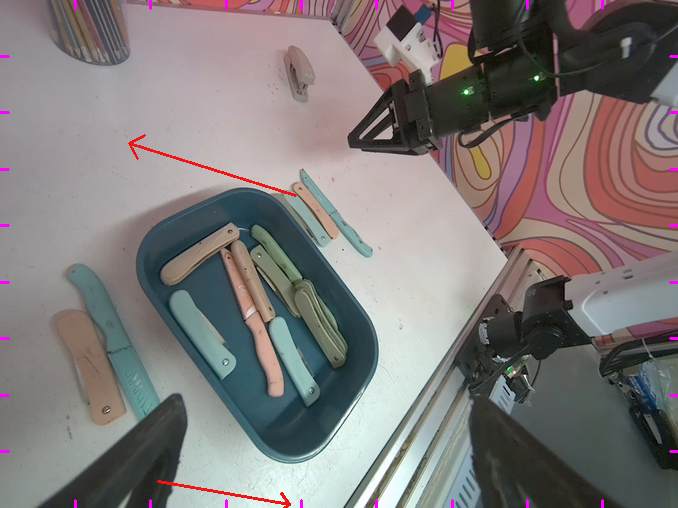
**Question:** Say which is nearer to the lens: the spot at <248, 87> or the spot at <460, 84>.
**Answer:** the spot at <460, 84>

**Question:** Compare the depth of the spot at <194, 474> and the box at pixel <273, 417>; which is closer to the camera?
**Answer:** the spot at <194, 474>

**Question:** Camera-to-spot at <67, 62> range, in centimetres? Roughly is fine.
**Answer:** 33 cm

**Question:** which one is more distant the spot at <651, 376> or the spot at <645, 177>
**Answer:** the spot at <651, 376>

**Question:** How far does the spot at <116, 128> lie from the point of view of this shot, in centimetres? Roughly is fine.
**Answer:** 33 cm

